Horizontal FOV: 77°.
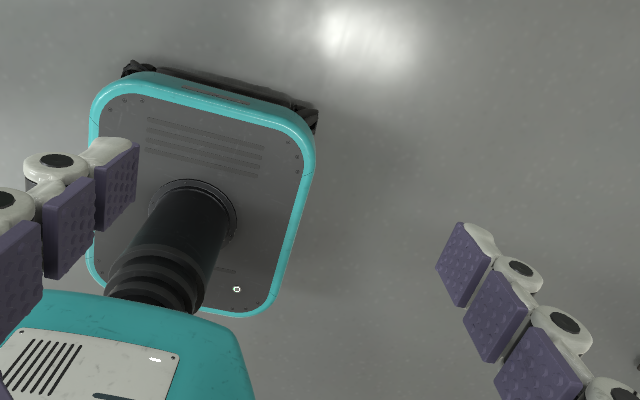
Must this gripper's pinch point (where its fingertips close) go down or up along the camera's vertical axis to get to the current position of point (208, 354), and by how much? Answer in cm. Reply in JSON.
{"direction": "down", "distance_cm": 18.5}

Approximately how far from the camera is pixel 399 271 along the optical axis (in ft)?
4.247

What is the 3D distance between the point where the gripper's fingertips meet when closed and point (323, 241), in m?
1.094

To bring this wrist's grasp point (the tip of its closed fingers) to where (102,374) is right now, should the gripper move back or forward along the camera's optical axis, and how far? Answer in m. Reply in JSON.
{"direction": "forward", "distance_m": 0.271}

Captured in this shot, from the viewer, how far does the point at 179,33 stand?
96.1 cm

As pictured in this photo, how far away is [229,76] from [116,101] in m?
0.299

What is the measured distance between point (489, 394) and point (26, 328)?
1.619 m

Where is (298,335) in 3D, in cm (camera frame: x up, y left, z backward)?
(-47.3, 7.5, -140.9)

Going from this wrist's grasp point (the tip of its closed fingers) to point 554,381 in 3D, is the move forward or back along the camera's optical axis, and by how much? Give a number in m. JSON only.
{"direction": "back", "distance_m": 0.057}

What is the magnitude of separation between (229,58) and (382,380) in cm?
124.5

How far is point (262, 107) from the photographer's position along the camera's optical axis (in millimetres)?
848

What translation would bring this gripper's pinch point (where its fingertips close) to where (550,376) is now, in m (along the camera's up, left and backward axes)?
(-0.038, -0.062, 0.054)

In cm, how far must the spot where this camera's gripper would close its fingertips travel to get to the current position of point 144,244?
59.8

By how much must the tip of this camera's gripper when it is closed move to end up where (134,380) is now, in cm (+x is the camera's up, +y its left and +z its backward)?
(-18.7, 18.8, -27.6)

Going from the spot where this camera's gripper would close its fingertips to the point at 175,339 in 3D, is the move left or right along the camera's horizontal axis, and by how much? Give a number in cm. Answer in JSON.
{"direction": "left", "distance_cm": 16.8}

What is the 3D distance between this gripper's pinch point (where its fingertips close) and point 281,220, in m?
0.780

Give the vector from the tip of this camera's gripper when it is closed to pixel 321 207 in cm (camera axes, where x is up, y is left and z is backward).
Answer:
(-1.8, -1.2, -103.3)

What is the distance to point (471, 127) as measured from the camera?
1084 millimetres

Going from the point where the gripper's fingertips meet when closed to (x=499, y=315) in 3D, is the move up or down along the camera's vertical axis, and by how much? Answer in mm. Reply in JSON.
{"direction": "down", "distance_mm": 30}

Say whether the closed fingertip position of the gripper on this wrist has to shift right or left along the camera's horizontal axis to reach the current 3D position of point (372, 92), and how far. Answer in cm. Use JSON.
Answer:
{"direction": "right", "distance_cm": 14.2}
